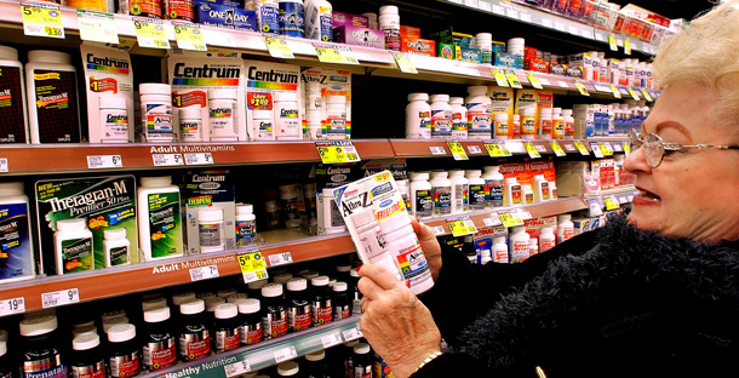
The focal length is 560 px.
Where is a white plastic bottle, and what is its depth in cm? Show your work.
Position in the image: (52, 97)
Endpoints: (46, 50), (57, 142)
Size in the image = √((57 − 46)² + (142 − 50)²) = 93 px
Real size ≈ 13.0 cm
Distance from the camera = focal length × real size / size in the image = 560 × 13.0 / 93 = 78.3 cm
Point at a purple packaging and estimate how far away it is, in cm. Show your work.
Position in the image: (359, 36)
Endpoints: (333, 33), (384, 40)
Size in the image = √((384 − 333)² + (40 − 33)²) = 51 px
Real size ≈ 9.7 cm
Distance from the camera = focal length × real size / size in the image = 560 × 9.7 / 51 = 106.5 cm
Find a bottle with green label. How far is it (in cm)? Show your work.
Position in the image: (159, 218)
Endpoints: (156, 177), (161, 258)
Size in the image = √((161 − 156)² + (258 − 177)²) = 81 px
Real size ≈ 12.8 cm
Distance from the camera = focal length × real size / size in the image = 560 × 12.8 / 81 = 88.5 cm
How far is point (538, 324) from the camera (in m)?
0.579
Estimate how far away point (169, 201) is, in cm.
88.5
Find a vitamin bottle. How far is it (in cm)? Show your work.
Position in the image: (158, 339)
Endpoints: (158, 308), (159, 368)
Size in the image = √((159 − 158)² + (368 − 308)²) = 60 px
Real size ≈ 9.3 cm
Distance from the camera = focal length × real size / size in the image = 560 × 9.3 / 60 = 86.8 cm
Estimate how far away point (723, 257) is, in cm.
51.6
